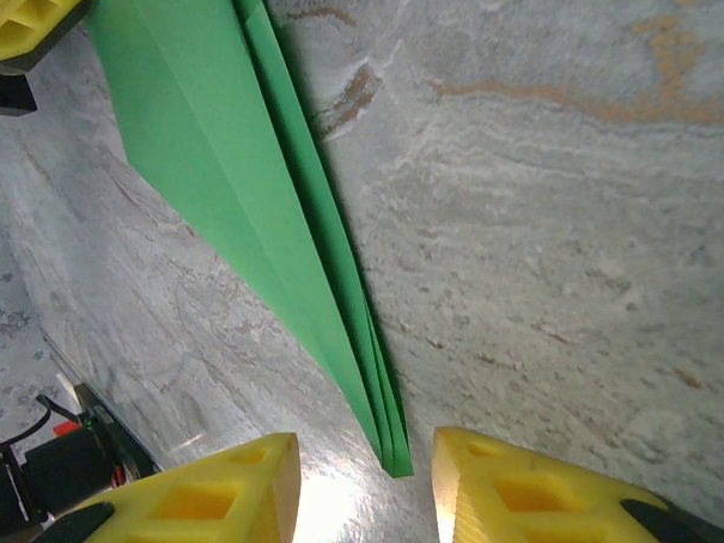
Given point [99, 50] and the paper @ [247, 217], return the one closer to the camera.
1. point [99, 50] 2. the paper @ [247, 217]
2. the paper @ [247, 217]

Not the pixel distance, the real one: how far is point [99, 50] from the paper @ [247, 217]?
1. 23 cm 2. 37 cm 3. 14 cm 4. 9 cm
4. 9 cm

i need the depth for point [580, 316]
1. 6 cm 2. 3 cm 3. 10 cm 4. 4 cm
1. 6 cm

